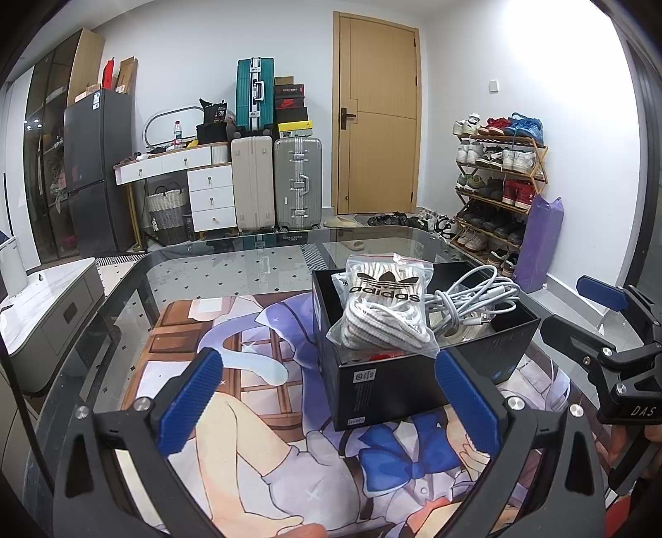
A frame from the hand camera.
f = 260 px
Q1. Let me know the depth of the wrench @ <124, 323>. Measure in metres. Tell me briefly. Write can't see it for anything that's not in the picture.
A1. can't see it

Q2. What's the camera depth reading for the black open box @ <385, 389>, in metres? Tell me briefly. Write can't see it for anything that's not in the picture.
A2. 0.14 meters from the camera.

